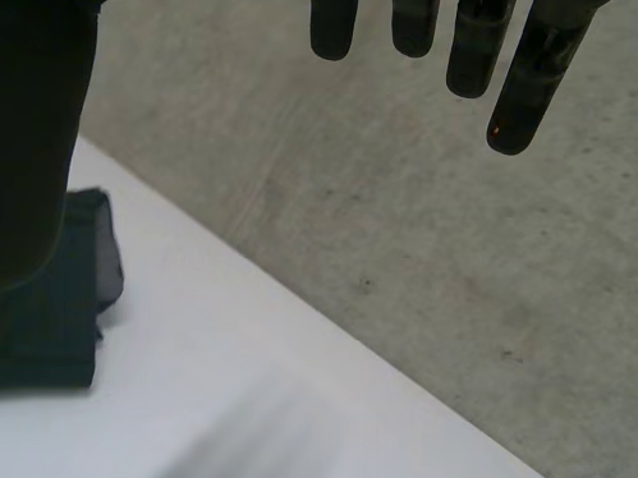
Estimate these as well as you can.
Tell me the distance from the viewpoint to the shorts at (26, 329). Use inches. Digits only.
15.3
Please compute the straight-line distance between the shorts at (26, 329) and the surface at (137, 53). Use inches. Digits only.
20.4
From the camera, how far is the surface at (441, 49) in inches? Digits only.
24.3
What's the distance from my viewpoint to the surface at (137, 53) in inches? Digits only.
30.0
Work out how far the surface at (317, 59) is from the camera's viewpoint. Use inches. Digits only.
26.5
